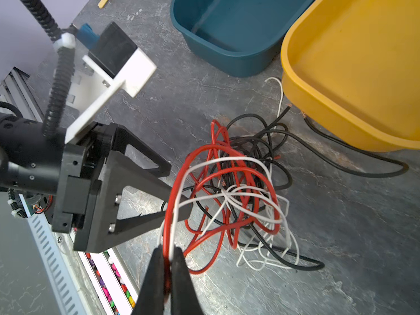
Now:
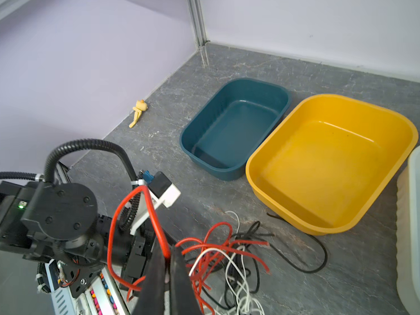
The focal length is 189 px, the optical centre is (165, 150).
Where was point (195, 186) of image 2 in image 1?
[193, 88]
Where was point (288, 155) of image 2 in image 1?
[351, 27]
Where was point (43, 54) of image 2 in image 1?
out of view
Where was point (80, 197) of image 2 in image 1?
moved
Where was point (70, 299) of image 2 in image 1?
[47, 225]
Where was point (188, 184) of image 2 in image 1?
[184, 87]
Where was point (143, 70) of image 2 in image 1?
out of view
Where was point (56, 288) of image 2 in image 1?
[31, 214]
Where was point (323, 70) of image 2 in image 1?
out of view
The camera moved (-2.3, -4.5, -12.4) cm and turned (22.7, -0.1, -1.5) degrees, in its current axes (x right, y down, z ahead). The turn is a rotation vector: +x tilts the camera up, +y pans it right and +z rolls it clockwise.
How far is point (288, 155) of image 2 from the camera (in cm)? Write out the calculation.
Match in image 1: (351, 27)
Lens distortion: small, but non-square pixels can throw off triangulation
Depth: about 39.4 cm
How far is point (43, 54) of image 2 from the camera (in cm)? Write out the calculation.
Match in image 1: out of view, so can't triangulate
Depth: about 50.9 cm
